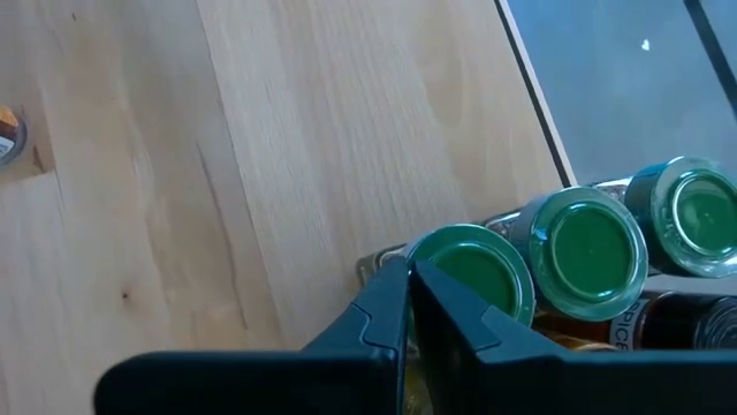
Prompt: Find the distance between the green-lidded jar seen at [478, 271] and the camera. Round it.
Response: Close to 0.11 metres.

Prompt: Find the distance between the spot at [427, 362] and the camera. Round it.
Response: Close to 0.09 metres.

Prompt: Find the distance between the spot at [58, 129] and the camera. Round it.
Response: Close to 0.24 metres.

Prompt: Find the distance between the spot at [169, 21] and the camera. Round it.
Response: Close to 0.27 metres.

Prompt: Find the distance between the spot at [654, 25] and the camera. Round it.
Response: Close to 1.36 metres.

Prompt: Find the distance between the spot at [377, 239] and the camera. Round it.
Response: Close to 0.22 metres.

